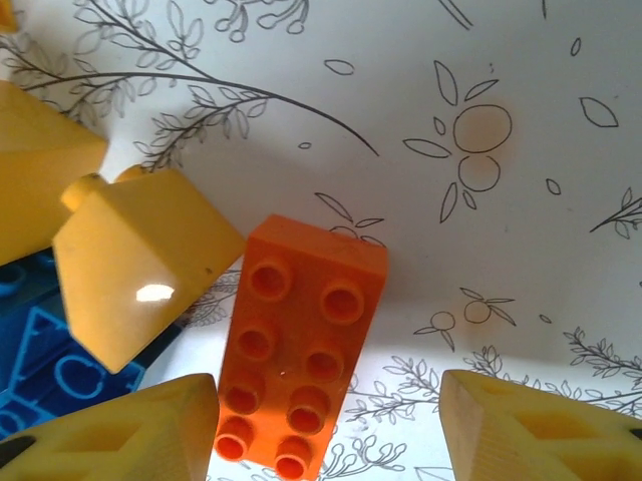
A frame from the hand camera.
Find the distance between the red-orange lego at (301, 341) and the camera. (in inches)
I'd say 3.6 inches.
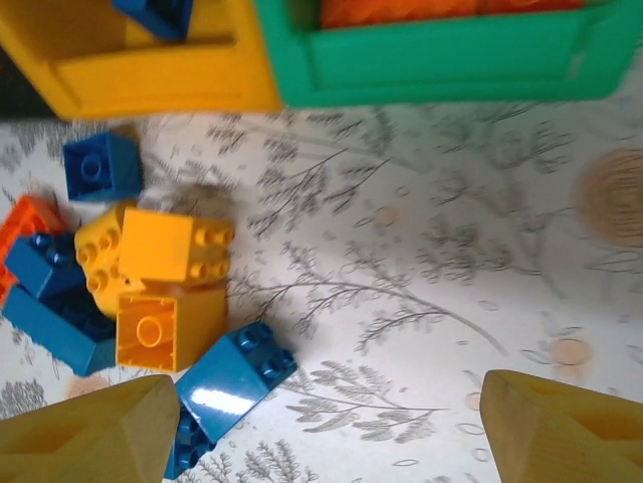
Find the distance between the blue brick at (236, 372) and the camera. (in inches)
I'd say 6.5 inches.
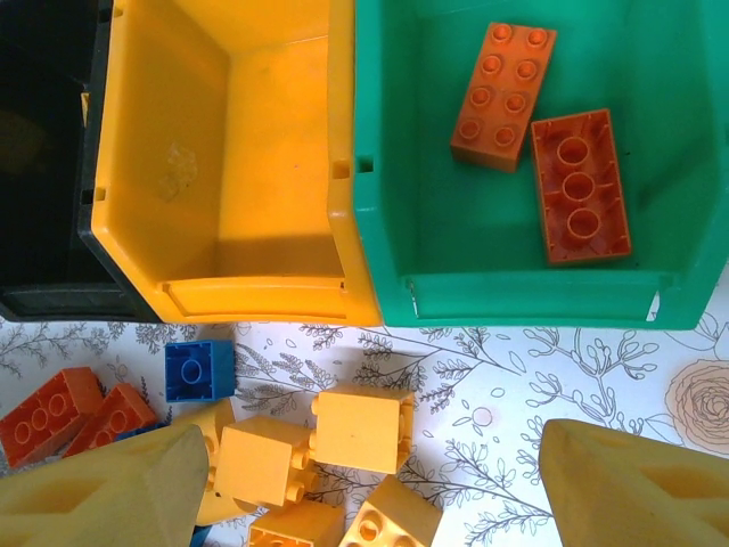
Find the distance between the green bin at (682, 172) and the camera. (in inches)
I'd say 5.9 inches.
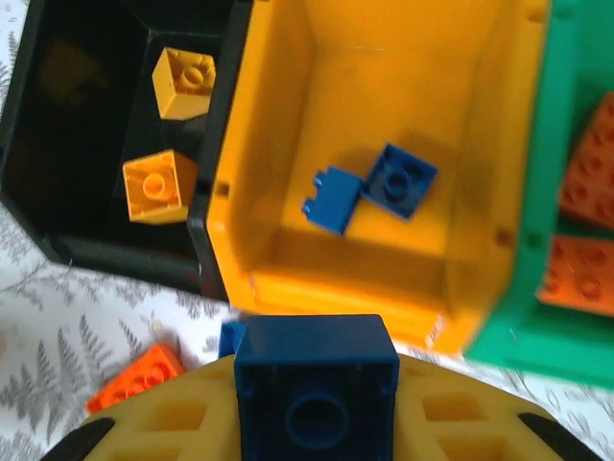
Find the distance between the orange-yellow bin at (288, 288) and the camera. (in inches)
I'd say 7.3 inches.
